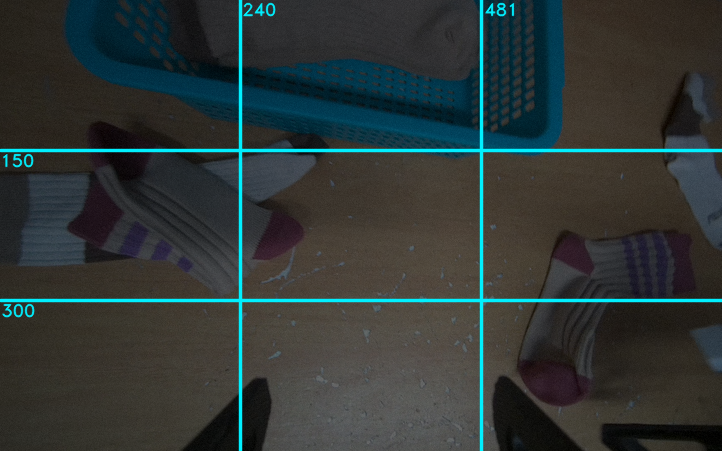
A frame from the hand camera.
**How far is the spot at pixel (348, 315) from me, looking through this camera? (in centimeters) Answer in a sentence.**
From where the picture was taken, the spot at pixel (348, 315) is about 28.1 centimetres away.

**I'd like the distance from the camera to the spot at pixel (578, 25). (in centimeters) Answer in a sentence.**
The range from the camera to the spot at pixel (578, 25) is 38.7 centimetres.

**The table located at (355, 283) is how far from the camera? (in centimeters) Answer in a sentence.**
The table located at (355, 283) has a depth from the camera of 28.6 centimetres.

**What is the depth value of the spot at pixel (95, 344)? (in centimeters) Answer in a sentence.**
The spot at pixel (95, 344) appears at a camera distance of 24.3 centimetres.

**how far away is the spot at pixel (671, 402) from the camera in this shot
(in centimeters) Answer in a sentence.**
From where the picture was taken, the spot at pixel (671, 402) is about 33.0 centimetres away.

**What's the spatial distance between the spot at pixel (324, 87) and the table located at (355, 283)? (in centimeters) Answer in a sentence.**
The spot at pixel (324, 87) and the table located at (355, 283) are 20.0 centimetres apart.

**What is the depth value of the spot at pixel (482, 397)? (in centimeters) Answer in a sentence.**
Relative to the camera, the spot at pixel (482, 397) sits at a depth of 29.1 centimetres.

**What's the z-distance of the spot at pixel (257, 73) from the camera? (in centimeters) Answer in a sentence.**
From where the picture was taken, the spot at pixel (257, 73) is about 29.4 centimetres away.

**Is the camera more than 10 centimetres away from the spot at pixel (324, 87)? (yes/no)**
yes

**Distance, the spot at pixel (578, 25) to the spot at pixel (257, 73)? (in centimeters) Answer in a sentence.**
The segment joining the spot at pixel (578, 25) and the spot at pixel (257, 73) has a length of 44.0 centimetres.

